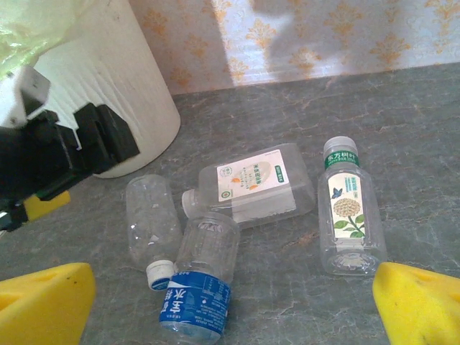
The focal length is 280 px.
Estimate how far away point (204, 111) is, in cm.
58.5
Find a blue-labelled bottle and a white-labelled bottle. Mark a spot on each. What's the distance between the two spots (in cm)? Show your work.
Blue-labelled bottle: pixel (195, 305), depth: about 25.3 cm
White-labelled bottle: pixel (353, 249), depth: about 24.8 cm
Difference across the image: about 15.0 cm
Depth difference = 25.3 - 24.8 = 0.5 cm
Straight-line distance = sqrt(difference across the image^2 + depth difference^2) = sqrt(15.0^2 + 0.5^2) = 15.0 cm
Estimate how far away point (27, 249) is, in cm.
46.6
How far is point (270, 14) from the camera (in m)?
0.488
